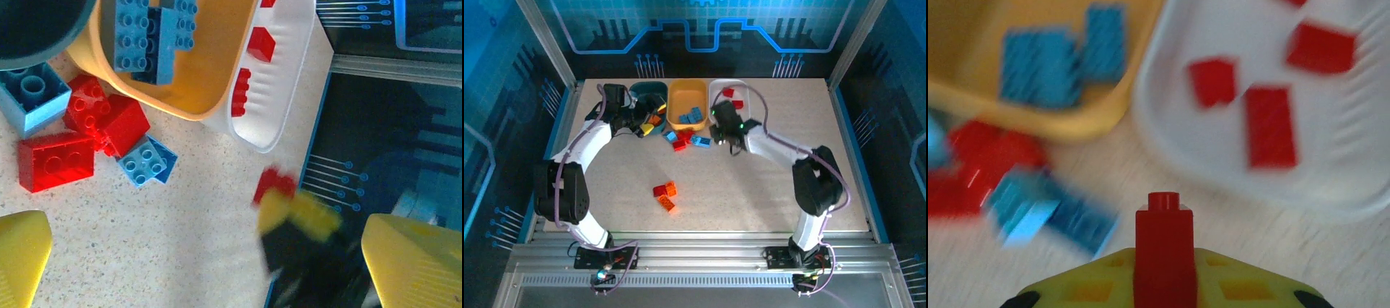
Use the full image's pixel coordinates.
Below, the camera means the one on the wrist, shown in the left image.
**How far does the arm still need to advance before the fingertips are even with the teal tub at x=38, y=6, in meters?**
Around 0.122 m

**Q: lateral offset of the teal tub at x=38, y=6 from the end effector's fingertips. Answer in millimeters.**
Left 98 mm

